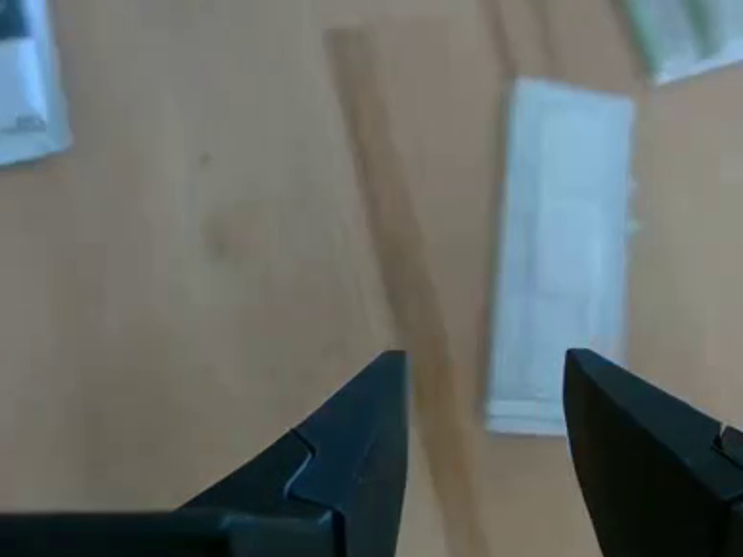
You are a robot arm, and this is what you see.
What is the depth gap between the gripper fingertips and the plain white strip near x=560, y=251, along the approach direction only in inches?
About 2.2 inches
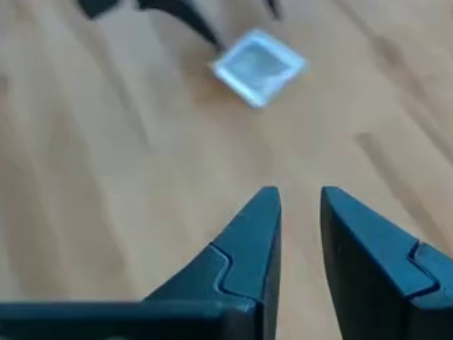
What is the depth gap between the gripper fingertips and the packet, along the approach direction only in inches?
About 9.8 inches
